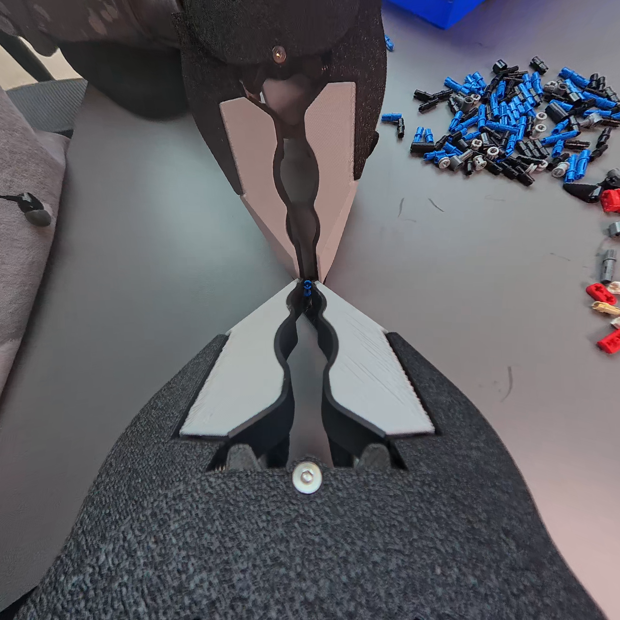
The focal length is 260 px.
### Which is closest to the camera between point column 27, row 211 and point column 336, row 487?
point column 336, row 487

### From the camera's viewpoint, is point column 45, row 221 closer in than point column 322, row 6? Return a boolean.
false

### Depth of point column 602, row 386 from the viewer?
5.8in

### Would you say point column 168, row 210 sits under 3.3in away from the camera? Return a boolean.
false

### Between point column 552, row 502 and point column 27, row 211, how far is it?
13.8in

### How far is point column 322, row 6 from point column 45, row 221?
8.2in

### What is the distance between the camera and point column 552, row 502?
5.2in

